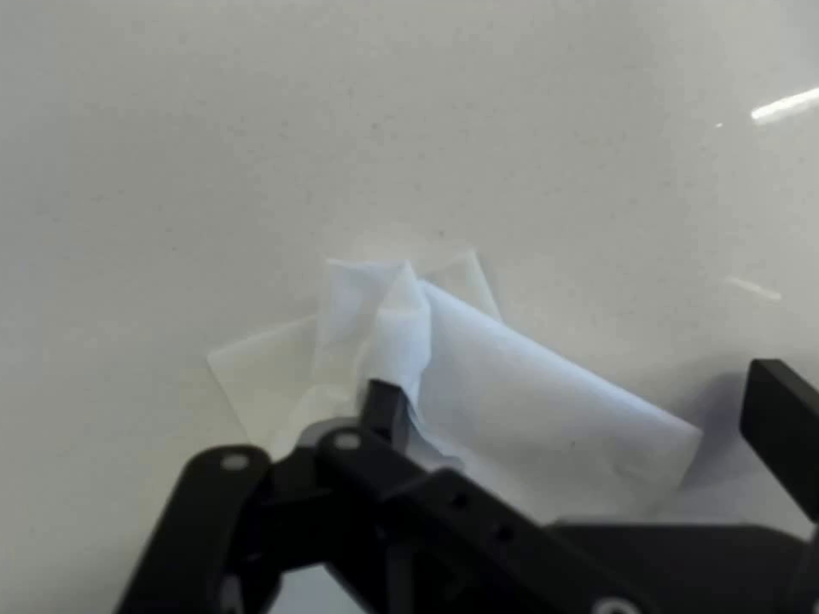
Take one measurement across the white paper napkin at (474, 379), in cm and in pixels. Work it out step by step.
Real size ≈ 12.2 cm
Opposite edges: (270, 330), (699, 433)
Size in the image = √((699 − 270)² + (433 − 330)²) = 441 px
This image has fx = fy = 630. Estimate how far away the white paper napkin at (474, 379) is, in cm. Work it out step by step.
Depth = focal length × real size ÷ size in the image = 630 × 12.2 ÷ 441 = 17.4 cm
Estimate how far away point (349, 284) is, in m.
0.169
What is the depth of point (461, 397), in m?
0.174
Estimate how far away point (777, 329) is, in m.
0.166
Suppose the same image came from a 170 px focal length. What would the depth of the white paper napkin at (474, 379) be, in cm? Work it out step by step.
Depth = focal length × real size ÷ size in the image = 170 × 12.2 ÷ 441 = 4.7 cm
